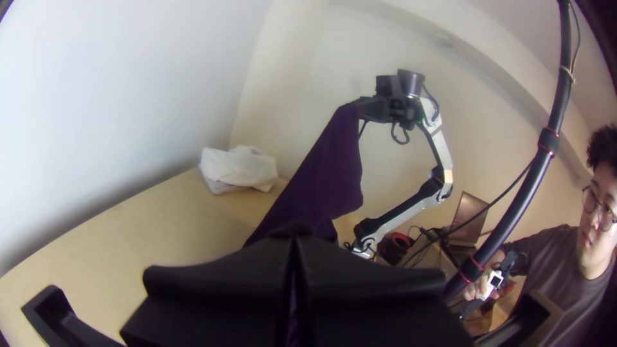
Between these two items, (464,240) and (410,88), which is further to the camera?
(464,240)

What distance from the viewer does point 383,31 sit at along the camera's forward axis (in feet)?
4.95

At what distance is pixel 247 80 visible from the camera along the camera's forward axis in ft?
3.86

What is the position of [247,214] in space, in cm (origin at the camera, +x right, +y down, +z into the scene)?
(-14.6, 11.7, 70.1)

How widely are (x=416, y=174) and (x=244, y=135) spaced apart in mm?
1406

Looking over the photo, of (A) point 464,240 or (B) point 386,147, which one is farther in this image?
(B) point 386,147

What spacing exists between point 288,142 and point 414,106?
170.8 centimetres

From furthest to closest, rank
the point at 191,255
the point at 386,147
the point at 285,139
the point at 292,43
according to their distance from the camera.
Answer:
the point at 285,139 → the point at 386,147 → the point at 292,43 → the point at 191,255

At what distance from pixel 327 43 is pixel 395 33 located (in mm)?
633

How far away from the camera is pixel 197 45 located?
28.55 inches

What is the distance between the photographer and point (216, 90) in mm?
987

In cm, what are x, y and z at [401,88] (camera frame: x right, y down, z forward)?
(23.1, -19.0, 40.5)

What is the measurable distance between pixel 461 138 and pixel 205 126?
197.3 cm

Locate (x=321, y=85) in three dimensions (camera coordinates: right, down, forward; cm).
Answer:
(26.0, -83.4, 187.4)

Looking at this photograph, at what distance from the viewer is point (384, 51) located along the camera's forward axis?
1.58 m

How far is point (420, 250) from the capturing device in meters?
0.84

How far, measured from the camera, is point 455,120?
1494 mm

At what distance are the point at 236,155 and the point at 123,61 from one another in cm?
56.6

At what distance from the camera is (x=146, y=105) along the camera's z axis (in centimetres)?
65.8

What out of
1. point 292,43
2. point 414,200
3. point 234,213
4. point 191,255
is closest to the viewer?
point 191,255

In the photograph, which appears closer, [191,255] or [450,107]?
[191,255]

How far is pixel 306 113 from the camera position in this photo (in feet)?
6.58

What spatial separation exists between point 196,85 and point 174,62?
0.18 metres
